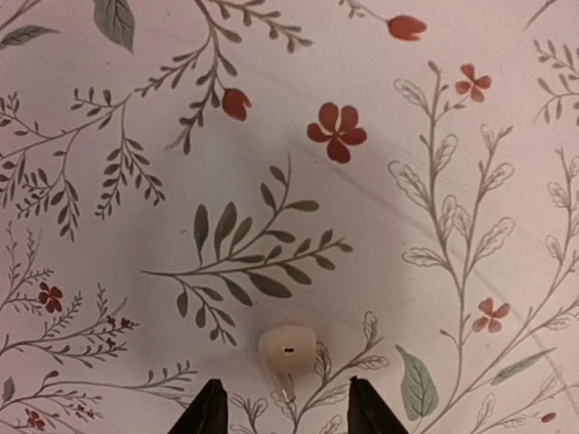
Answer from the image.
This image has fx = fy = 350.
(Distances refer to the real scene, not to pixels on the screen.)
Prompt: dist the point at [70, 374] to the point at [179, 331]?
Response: Approximately 6.8 cm.

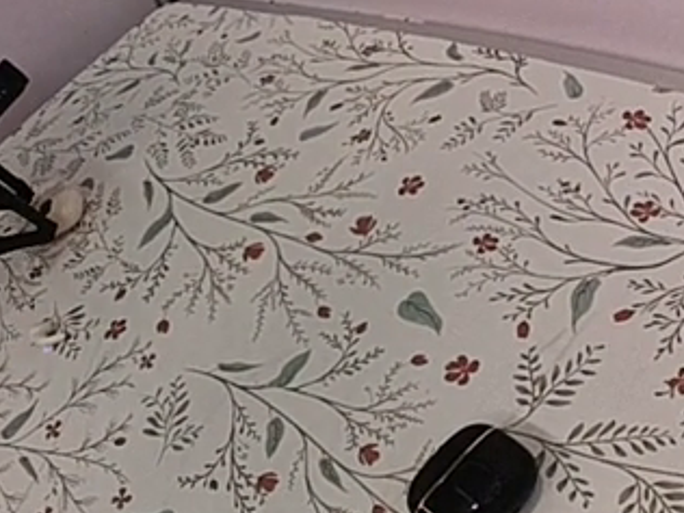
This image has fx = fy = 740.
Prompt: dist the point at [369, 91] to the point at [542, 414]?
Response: Approximately 29.9 cm.

